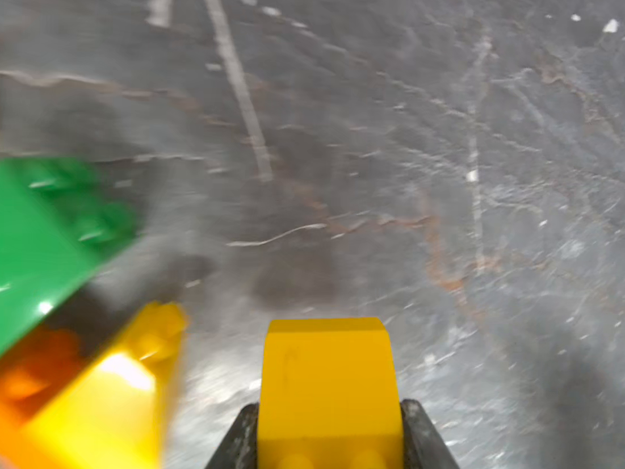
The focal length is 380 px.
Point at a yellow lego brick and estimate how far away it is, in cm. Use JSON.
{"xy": [328, 459], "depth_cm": 7.7}
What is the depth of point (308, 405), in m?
0.080
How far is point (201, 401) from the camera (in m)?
0.131
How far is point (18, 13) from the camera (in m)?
0.108
